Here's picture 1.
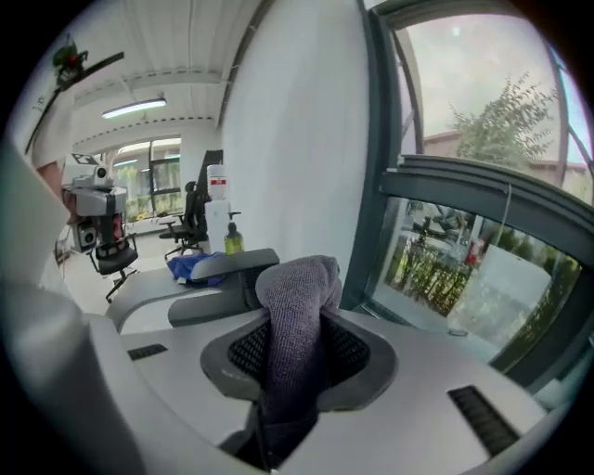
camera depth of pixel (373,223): 0.465 metres
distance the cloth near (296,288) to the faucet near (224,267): 0.087 metres
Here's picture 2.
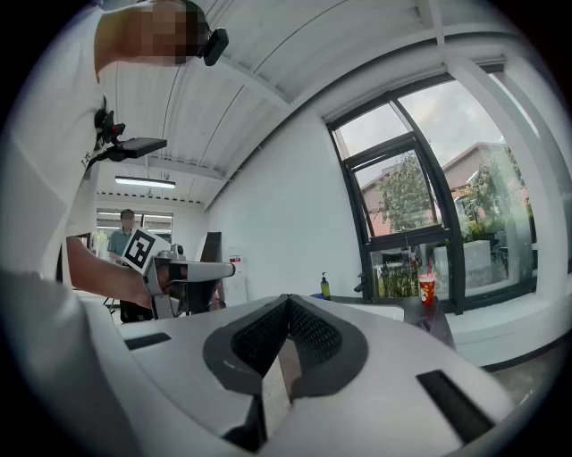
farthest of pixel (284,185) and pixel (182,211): pixel (182,211)
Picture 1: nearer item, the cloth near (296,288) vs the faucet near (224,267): the cloth
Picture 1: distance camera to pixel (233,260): 0.147 metres
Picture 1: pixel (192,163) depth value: 2.590 metres
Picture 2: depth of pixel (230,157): 2.053 metres
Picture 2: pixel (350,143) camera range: 1.281 metres
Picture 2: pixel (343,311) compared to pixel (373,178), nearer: pixel (343,311)
